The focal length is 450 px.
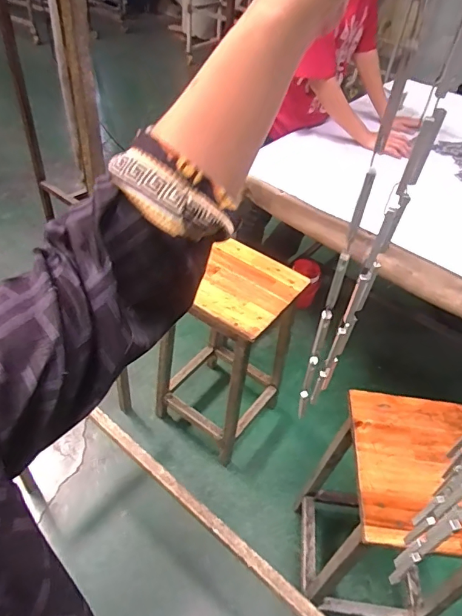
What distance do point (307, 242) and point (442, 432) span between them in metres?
1.229

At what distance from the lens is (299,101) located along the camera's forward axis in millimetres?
1445

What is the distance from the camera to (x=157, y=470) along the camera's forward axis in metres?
1.087

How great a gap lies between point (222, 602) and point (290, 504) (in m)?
0.335

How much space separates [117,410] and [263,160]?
98.1 cm

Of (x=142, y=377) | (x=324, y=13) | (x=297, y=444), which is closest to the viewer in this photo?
(x=324, y=13)

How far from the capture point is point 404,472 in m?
0.824

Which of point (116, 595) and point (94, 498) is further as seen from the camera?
point (94, 498)

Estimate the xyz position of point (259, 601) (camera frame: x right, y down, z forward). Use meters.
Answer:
(0.079, 0.802, 1.217)

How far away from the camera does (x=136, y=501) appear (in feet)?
4.576

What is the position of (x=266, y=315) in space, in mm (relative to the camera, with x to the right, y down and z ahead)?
(86, 18, 1081)

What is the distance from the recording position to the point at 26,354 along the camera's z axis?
25.2cm

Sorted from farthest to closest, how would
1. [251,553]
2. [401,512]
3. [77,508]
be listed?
1. [77,508]
2. [251,553]
3. [401,512]

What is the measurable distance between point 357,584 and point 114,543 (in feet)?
2.264

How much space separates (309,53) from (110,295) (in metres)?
1.313

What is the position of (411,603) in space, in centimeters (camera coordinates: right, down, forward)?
(45.5, 74.6, 111.6)

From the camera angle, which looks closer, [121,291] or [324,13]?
[324,13]

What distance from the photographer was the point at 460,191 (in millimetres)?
1317

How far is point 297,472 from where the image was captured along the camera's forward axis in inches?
57.88

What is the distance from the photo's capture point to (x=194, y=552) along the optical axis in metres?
1.299

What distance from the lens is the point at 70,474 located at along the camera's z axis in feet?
4.731

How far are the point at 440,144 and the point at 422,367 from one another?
0.816 meters

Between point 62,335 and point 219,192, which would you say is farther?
point 219,192
